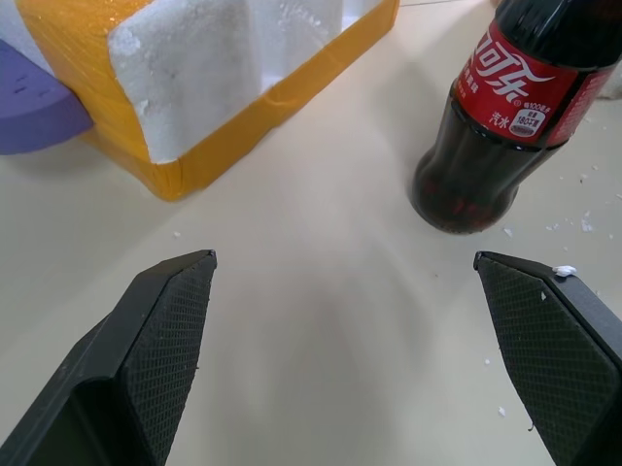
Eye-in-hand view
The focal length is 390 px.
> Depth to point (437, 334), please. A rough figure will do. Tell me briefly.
Close to 0.19 metres.
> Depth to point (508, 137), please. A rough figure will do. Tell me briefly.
Close to 0.15 metres.
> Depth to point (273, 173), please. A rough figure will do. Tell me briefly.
Close to 0.23 metres.
